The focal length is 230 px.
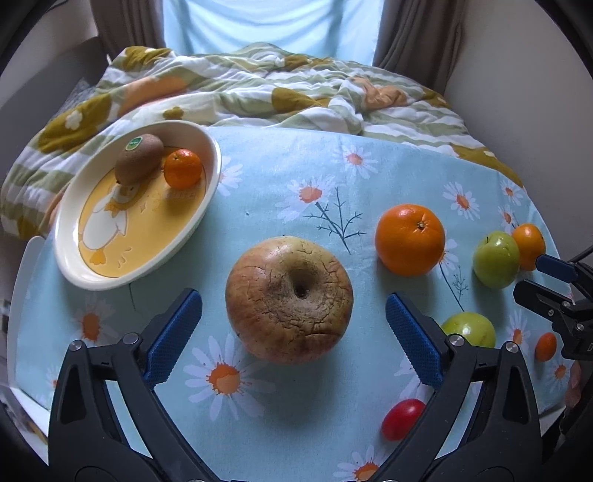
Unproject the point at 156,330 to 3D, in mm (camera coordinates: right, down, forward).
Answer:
(-54, 40, 70)

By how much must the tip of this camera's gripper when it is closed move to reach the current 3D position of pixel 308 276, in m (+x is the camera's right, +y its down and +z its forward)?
(0.007, -0.010, -0.018)

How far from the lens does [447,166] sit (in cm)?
25.6

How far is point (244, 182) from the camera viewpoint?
0.705 feet

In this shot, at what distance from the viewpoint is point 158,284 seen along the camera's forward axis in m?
0.156

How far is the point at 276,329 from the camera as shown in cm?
9.3

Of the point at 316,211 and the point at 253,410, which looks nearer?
the point at 253,410

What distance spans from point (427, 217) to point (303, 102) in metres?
0.552

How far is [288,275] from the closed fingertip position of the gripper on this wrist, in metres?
0.025

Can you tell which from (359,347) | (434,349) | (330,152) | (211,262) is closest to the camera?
(434,349)

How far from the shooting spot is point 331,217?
19.9 cm

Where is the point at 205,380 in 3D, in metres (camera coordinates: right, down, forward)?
(-0.061, 0.105, 0.122)

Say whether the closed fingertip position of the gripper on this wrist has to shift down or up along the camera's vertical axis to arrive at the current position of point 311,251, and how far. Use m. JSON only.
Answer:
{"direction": "up", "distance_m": 0.022}

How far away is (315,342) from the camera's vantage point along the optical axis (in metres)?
0.096

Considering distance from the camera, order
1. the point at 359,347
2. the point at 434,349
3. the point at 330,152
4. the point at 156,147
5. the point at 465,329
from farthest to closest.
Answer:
the point at 330,152
the point at 156,147
the point at 359,347
the point at 465,329
the point at 434,349

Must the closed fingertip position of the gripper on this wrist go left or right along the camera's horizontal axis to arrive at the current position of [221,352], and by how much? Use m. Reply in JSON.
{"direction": "left", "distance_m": 0.051}

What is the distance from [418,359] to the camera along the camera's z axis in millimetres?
72

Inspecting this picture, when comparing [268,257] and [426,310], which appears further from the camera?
[426,310]

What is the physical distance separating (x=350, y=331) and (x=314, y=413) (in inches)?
2.59

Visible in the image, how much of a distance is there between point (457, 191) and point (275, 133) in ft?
0.787

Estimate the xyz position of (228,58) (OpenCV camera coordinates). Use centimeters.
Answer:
(-27.1, -69.1, 72.1)

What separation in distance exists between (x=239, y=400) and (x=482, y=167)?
0.434 m

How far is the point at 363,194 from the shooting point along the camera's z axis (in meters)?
0.216

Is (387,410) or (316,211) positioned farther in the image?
(316,211)

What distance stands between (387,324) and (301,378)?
7.4 cm

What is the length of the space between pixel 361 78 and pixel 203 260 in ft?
2.775

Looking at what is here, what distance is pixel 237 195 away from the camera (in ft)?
0.675
